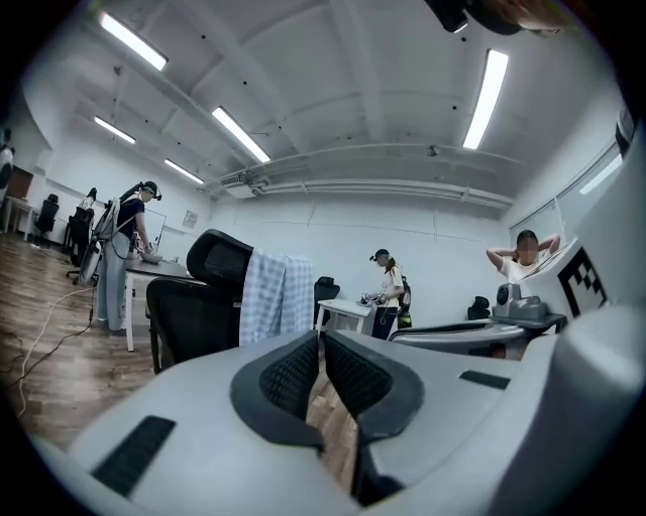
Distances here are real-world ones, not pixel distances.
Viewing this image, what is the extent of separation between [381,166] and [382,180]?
853mm

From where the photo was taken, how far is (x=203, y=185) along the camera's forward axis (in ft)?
12.524

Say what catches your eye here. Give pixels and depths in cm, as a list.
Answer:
- chair (192,312): 31.2 cm

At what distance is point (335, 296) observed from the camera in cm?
240.1

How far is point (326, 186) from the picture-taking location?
2660mm

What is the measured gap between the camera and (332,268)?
2768 millimetres

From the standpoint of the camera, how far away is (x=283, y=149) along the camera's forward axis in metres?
2.851

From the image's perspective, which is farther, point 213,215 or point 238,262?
point 213,215

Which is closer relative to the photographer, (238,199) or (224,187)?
(224,187)

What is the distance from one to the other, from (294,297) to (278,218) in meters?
3.458

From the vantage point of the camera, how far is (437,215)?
2.322 metres

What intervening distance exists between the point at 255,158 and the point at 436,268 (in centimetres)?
424.7

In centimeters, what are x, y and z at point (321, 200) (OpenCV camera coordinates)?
(-2.6, -124.7, 319.3)

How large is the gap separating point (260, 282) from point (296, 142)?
3271 mm

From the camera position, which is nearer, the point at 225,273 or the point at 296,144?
the point at 225,273

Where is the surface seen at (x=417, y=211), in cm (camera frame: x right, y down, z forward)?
(173.2, -84.4, 246.1)

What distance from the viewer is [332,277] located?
2.734m

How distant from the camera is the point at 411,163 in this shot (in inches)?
95.69
